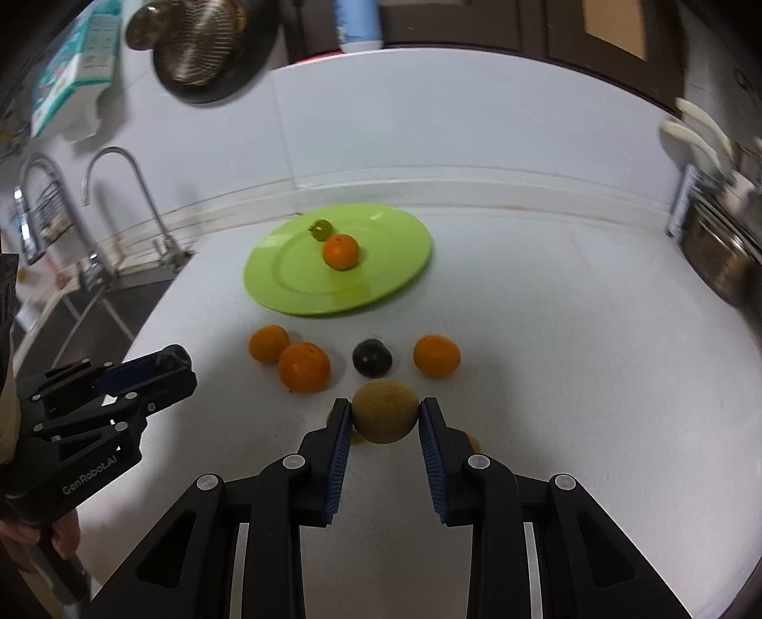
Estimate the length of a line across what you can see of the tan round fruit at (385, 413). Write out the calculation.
Actual size ≈ 2.6 cm
Edges: (385, 379), (385, 443)
Apparent size = 443 − 379 = 64 px
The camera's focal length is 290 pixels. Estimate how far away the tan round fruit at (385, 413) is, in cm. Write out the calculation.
Depth = focal length × actual size ÷ apparent size = 290 × 2.6 ÷ 64 = 11.8 cm
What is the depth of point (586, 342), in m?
0.224
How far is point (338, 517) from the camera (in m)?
0.155
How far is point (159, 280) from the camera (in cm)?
40.1
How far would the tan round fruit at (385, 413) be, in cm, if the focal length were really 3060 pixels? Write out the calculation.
Depth = focal length × actual size ÷ apparent size = 3060 × 2.6 ÷ 64 = 124.3 cm
